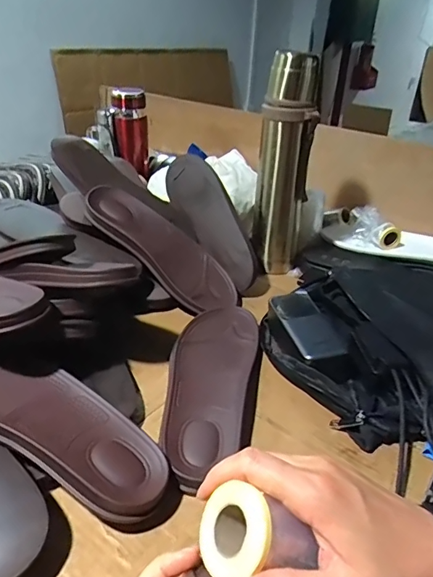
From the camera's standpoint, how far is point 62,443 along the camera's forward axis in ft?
1.214

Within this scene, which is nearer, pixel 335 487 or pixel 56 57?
pixel 335 487

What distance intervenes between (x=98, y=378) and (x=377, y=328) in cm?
31.7

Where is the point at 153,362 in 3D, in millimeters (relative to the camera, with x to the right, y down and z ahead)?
(-75, 89, 535)

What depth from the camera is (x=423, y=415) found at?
17.49 inches

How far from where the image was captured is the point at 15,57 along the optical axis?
213.2 cm

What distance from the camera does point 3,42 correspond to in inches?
82.82

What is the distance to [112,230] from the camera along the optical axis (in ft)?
2.071

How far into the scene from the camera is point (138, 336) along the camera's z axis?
1.871 ft

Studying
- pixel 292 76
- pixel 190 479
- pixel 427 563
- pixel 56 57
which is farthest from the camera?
pixel 56 57

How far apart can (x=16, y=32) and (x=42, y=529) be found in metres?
2.355

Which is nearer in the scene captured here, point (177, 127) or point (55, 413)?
point (55, 413)

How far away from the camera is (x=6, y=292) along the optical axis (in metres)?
0.447

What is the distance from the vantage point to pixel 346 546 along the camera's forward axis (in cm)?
23.3

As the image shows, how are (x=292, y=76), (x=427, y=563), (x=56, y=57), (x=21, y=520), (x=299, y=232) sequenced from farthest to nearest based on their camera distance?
1. (x=56, y=57)
2. (x=299, y=232)
3. (x=292, y=76)
4. (x=21, y=520)
5. (x=427, y=563)

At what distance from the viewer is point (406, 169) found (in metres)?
0.758

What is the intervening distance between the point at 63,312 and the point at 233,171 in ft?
1.257

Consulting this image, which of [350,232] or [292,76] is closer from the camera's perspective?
[292,76]

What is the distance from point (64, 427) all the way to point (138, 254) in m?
0.293

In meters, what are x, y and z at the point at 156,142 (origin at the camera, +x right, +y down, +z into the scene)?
(-0.149, -0.362, 1.111)

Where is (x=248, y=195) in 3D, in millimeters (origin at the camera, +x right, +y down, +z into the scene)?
(52, -151, 722)

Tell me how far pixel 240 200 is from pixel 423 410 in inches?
16.31

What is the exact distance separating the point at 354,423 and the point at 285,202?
0.373 m
